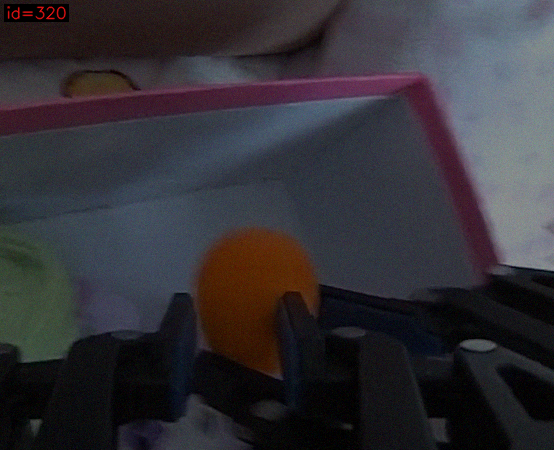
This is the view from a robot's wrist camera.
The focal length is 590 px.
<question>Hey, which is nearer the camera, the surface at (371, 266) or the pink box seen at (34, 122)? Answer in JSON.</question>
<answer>{"answer": "pink box seen at (34, 122)"}</answer>
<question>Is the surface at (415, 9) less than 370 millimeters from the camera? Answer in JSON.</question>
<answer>{"answer": true}</answer>
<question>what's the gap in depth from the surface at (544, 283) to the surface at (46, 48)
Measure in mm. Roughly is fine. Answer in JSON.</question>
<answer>{"answer_mm": 31}</answer>
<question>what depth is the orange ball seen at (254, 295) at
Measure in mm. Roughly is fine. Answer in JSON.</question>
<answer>{"answer_mm": 157}</answer>
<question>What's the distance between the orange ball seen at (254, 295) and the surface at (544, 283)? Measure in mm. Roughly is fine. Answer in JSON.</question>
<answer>{"answer_mm": 91}</answer>
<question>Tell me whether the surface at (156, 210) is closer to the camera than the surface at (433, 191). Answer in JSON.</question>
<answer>{"answer": false}</answer>
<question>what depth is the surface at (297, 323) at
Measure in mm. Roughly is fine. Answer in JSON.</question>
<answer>{"answer_mm": 129}</answer>
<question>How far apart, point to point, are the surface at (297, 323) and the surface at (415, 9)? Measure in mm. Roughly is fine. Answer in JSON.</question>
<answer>{"answer_mm": 182}</answer>
